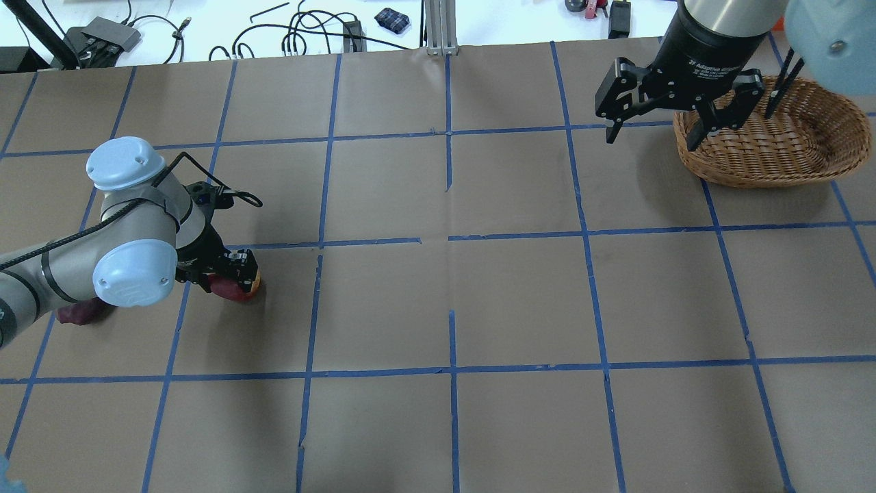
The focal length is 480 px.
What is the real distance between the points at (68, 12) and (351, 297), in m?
1.234
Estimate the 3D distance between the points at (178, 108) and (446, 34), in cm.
60.7
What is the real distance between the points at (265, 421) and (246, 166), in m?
0.506
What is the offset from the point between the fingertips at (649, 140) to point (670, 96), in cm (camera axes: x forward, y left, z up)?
-8.7, 1.8, 2.3
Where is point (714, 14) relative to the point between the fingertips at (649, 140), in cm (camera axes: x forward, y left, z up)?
-18.0, 2.7, 5.9
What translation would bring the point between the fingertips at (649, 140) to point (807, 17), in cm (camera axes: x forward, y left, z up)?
-29.1, 4.0, 0.3
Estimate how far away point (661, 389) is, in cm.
75.4
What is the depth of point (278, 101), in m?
1.043
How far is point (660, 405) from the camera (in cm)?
74.6
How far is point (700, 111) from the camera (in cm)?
48.1
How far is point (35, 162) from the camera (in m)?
1.013
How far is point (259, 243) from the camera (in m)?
0.904
